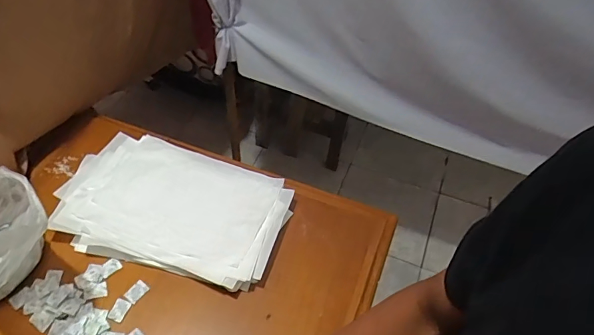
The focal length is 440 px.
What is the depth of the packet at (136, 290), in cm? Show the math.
Edges: (127, 300), (145, 282)
Physical size ≈ 4.8 cm
Apparent size = √((145 - 127)² + (300 - 282)²) = 25 px
Depth = focal length · physical size / apparent size = 440 · 4.8 / 25 = 84.5 cm
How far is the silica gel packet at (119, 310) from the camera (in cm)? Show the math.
Edges: (126, 299), (112, 321)
Physical size ≈ 4.7 cm
Apparent size = √((126 - 112)² + (321 - 299)²) = 26 px
Depth = focal length · physical size / apparent size = 440 · 4.7 / 26 = 79.5 cm
